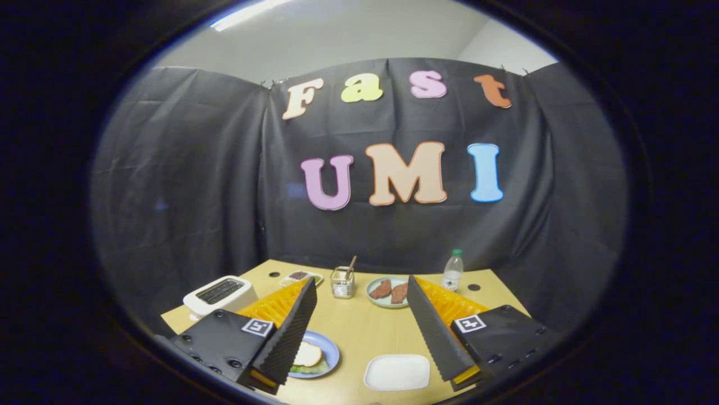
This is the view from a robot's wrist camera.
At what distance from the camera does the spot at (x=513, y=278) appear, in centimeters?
66.1
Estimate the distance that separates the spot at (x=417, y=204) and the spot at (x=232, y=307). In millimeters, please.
817
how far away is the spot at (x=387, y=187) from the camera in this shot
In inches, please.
33.1
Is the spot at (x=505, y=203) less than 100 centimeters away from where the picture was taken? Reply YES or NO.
YES
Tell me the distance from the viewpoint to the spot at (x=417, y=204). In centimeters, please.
81.5
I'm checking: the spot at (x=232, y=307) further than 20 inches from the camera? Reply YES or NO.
NO
